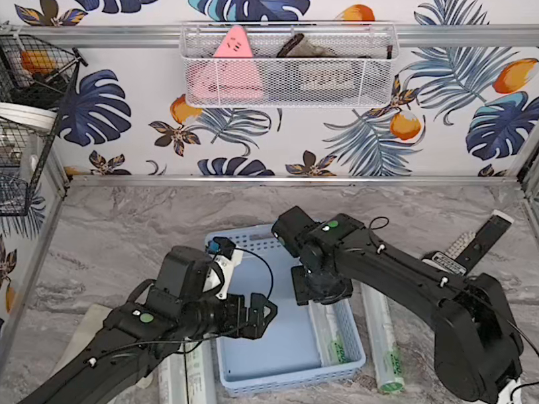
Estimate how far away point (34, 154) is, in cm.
81.3
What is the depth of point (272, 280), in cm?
66.1
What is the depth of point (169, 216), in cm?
117.2
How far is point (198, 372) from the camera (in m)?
0.878
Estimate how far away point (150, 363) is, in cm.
58.7
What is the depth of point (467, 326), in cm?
54.2
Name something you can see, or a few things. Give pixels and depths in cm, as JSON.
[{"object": "white container in wire basket", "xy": [26, 137], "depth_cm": 81.8}]
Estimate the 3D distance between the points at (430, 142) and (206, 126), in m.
0.544
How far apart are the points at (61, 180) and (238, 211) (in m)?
0.453
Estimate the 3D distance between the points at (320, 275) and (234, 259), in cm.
13.5
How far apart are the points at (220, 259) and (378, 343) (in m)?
0.374
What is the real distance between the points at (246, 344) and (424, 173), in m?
0.675
